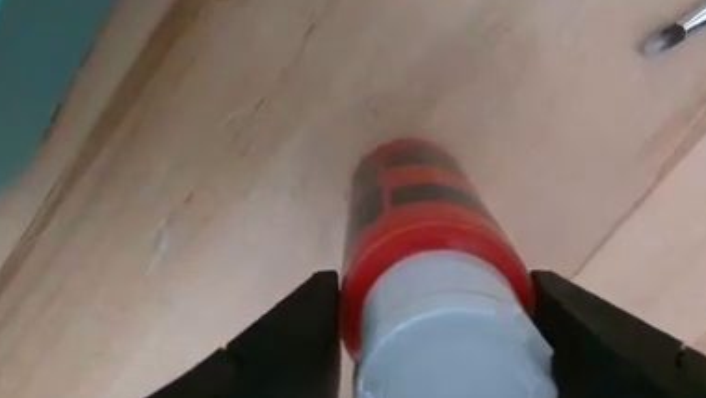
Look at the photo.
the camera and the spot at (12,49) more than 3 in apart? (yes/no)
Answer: yes
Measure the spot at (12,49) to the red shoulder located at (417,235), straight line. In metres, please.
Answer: roughly 0.073 m
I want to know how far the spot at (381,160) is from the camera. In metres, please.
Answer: I'd say 0.153 m.
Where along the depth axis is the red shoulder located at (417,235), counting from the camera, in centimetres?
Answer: Looks like 9.7 cm.
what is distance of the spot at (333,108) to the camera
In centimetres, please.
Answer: The depth is 16.5 cm.
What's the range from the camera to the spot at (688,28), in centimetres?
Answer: Roughly 15.4 cm.
